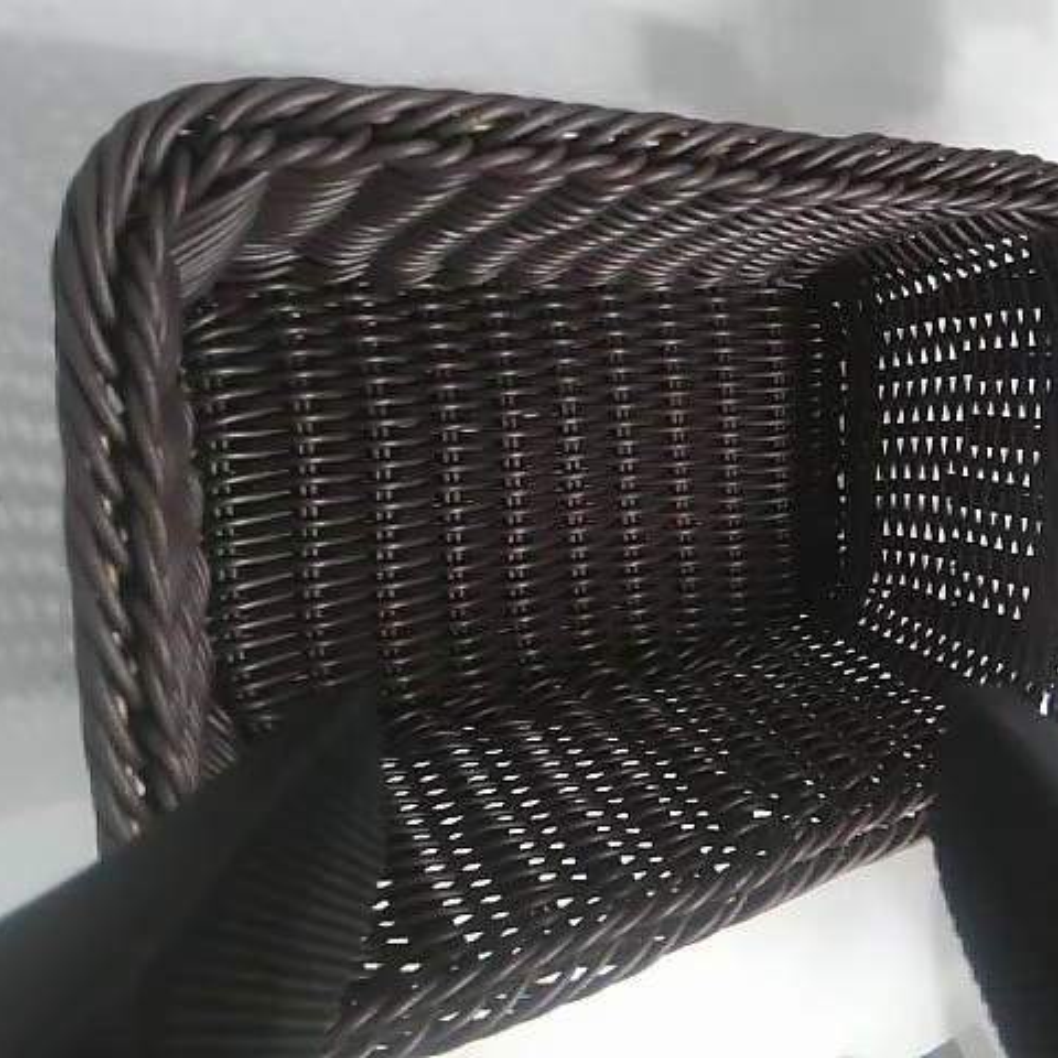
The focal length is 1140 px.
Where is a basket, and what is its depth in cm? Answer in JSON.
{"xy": [591, 552], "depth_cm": 34.2}
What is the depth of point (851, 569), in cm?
39.5
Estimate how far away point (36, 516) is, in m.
0.267
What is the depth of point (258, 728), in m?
0.291
